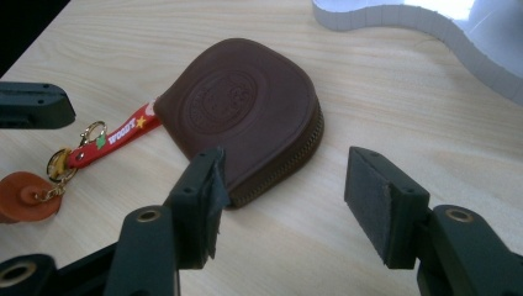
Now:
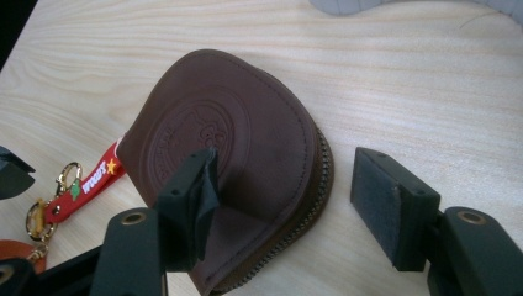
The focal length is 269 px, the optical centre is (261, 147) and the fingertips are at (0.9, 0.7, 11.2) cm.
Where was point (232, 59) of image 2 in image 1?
[260, 47]
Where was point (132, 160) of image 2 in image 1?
[168, 110]
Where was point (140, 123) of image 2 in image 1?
[177, 86]
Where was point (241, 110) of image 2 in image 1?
[263, 78]
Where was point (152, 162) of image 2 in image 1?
[188, 110]
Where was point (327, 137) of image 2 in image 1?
[322, 107]
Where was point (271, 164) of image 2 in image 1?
[282, 111]
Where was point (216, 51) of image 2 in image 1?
[247, 40]
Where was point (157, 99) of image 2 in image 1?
[194, 68]
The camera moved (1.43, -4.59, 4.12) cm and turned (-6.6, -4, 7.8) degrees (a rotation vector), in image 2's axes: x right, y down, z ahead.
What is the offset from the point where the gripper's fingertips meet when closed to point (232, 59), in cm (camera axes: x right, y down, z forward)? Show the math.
Same point in image 1: (260, 47)
Lens distortion: small
Corrected for the turn = (260, 47) rotated by (6.6, 4, -7.8) degrees = (263, 10)
Parallax in y = 10 − 59 = -49 px
Pixels from centre = 10 − 147 = -137 px
Depth = (focal length × move down − pixels from centre × move ahead) / parallax = (269 × (-4.59) − (-137) × 4.12) / (-49) = (-1234.71 − (-564.44)) / (-49) = -670.27 / (-49) = 13.7 cm
Right of the camera = (x − centre x) × depth / focal length = (232 − 261) × 13.7 / 269 = -1.5 cm
Down from the camera = (y − centre y) × depth / focal length = (59 − 147) × 13.7 / 269 = -4.5 cm
From the fingertips = (right, down, depth) − fingertips = (-1.5, -4.5, 13.7) − (0.9, 0.7, 11.2) = (-2.4, -5.2, 2.5) cm
Would closing now pinch that exact spot? no
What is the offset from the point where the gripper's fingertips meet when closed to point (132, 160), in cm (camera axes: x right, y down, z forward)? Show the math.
Same point in image 1: (168, 110)
Lens distortion: small
Corrected for the turn = (168, 110) rotated by (6.6, 4, -7.8) degrees = (181, 91)
Parallax in y = 91 − 160 = -69 px
Pixels from centre = 91 − 147 = -56 px
Depth = (focal length × move down − pixels from centre × move ahead) / parallax = (269 × (-4.59) − (-56) × 4.12) / (-69) = (-1234.71 − (-230.72)) / (-69) = -1003.99 / (-69) = 14.6 cm
Right of the camera = (x − centre x) × depth / focal length = (132 − 261) × 14.6 / 269 = -7.0 cm
Down from the camera = (y − centre y) × depth / focal length = (160 − 147) × 14.6 / 269 = 0.7 cm
From the fingertips = (right, down, depth) − fingertips = (-7.0, 0.7, 14.6) − (0.9, 0.7, 11.2) = (-7.9, 0.0, 3.4) cm
Would closing now pinch that exact spot? no
